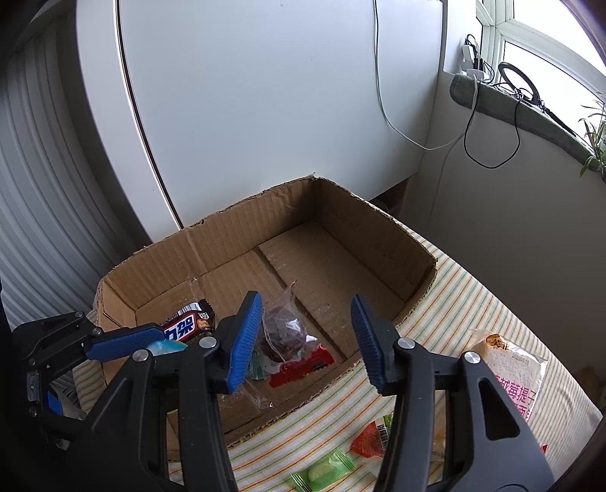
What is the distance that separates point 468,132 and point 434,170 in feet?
0.511

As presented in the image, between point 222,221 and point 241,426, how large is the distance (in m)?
0.181

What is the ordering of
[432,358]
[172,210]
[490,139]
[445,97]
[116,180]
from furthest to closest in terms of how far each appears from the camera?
[445,97] → [490,139] → [172,210] → [116,180] → [432,358]

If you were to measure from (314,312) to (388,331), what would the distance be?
0.397 feet

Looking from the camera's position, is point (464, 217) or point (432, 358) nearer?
point (432, 358)

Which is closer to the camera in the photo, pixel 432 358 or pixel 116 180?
pixel 432 358

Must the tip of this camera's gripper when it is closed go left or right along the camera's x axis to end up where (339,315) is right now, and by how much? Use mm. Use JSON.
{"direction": "right", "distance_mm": 30}

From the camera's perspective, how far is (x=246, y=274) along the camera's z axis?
0.760ft

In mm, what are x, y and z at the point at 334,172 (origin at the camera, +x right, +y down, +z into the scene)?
(52, -115, 387)

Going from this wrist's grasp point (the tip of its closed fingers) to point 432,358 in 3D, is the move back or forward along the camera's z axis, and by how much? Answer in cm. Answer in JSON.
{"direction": "back", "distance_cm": 6.2}

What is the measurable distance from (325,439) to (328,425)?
0.50 inches

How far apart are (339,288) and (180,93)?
0.245 meters

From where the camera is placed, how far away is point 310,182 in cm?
24.9

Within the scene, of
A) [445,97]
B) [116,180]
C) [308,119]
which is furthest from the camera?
[445,97]

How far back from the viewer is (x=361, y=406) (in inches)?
5.67

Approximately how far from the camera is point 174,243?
0.635 ft

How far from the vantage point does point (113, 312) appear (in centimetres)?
15.2

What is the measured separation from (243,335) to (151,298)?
0.593 ft

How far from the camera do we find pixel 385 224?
197mm

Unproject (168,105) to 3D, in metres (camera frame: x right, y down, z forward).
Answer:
(-0.128, -0.128, 0.167)

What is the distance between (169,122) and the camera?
17.8cm

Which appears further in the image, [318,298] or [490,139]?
[490,139]

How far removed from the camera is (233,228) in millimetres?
227

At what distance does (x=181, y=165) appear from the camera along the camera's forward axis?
0.707 ft

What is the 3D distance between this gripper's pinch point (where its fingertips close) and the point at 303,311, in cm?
7.8

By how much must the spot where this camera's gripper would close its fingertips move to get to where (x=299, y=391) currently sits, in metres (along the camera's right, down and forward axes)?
(-0.004, 0.081, 0.023)

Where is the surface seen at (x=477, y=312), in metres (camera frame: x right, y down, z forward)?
(0.183, 0.076, 0.187)
